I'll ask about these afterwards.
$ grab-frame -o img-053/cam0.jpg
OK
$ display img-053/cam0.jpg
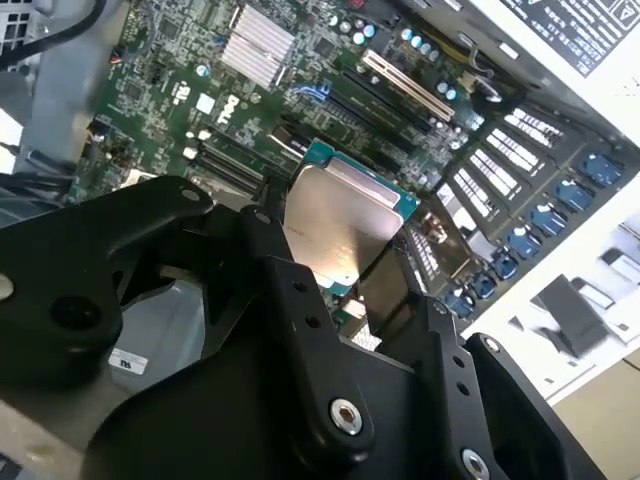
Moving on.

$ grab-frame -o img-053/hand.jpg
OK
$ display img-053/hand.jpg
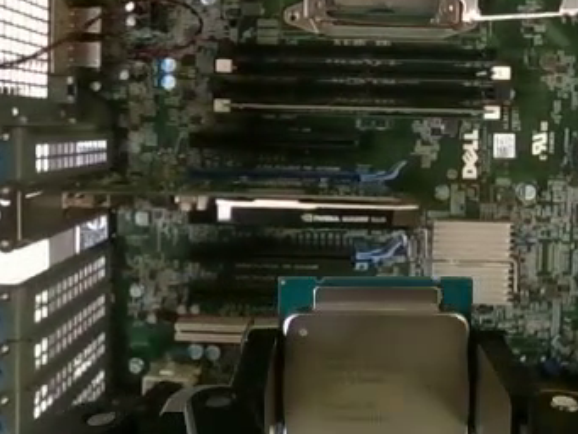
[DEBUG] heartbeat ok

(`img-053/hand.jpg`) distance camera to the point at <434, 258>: 361 mm.
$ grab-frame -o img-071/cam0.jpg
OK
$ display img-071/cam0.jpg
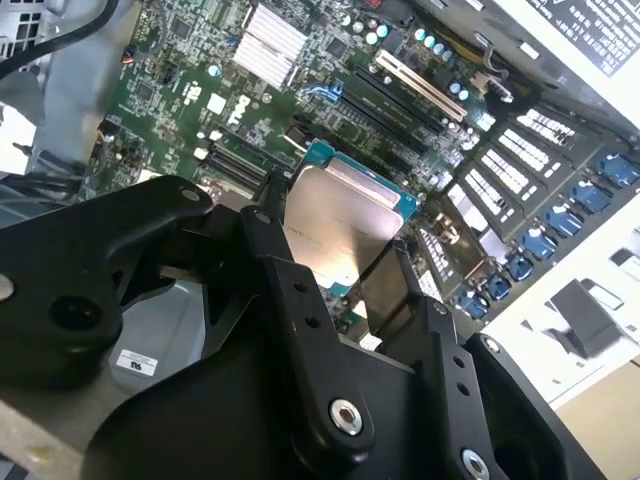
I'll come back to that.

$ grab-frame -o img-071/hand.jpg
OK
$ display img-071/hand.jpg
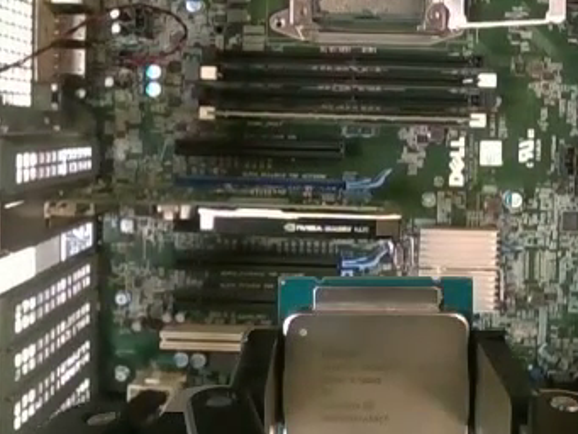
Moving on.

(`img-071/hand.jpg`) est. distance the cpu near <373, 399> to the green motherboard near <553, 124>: 247 mm.
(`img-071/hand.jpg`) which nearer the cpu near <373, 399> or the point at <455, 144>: The cpu near <373, 399>.
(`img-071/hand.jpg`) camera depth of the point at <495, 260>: 358 mm.
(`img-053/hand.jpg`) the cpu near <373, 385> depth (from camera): 159 mm.
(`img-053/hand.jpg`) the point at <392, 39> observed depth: 350 mm.
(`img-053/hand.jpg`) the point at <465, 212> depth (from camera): 362 mm.
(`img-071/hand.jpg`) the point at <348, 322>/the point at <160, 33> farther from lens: The point at <160, 33>.
